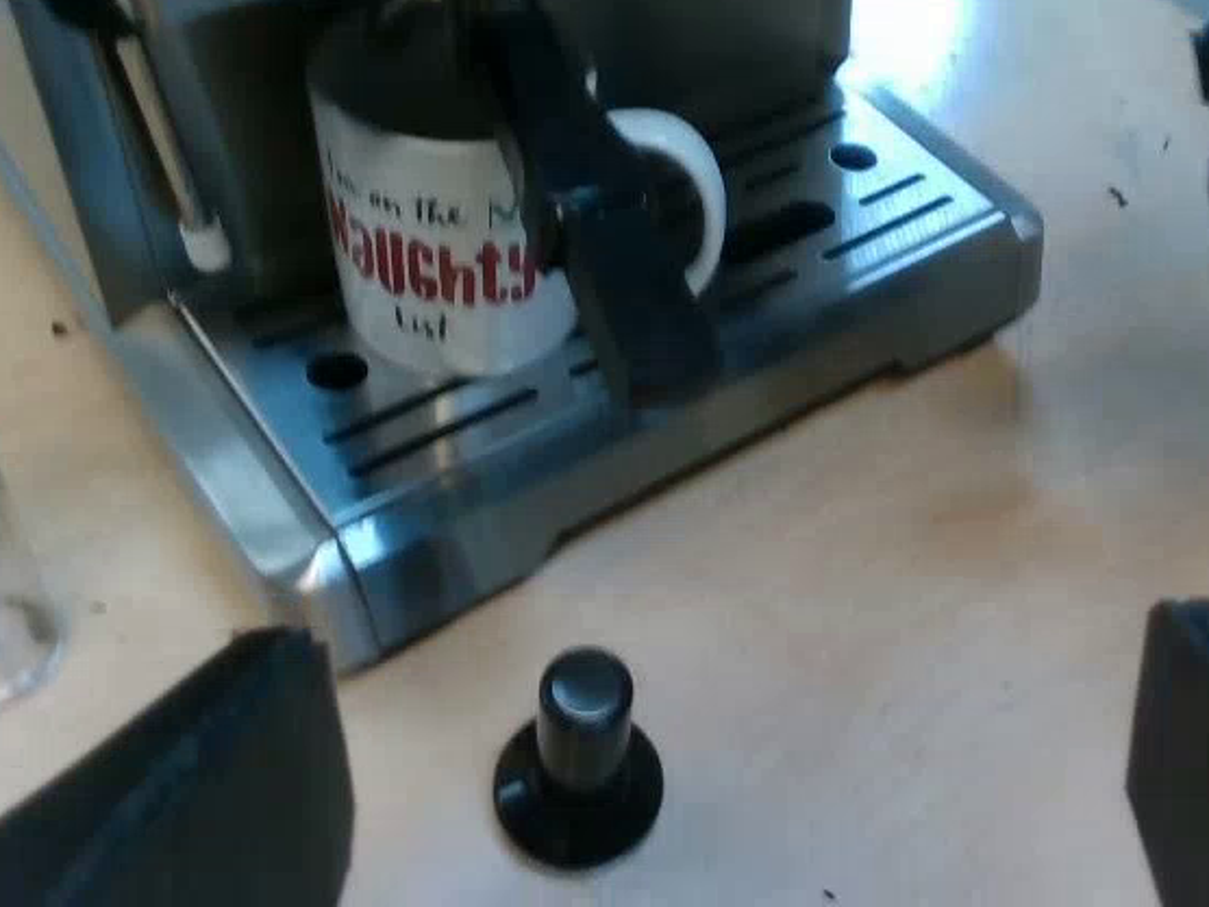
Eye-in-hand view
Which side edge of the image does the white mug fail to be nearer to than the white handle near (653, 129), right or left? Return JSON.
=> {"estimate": "right"}
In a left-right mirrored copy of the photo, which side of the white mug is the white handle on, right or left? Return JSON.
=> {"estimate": "left"}
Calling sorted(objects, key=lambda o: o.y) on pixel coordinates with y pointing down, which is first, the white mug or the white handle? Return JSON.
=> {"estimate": "the white handle"}
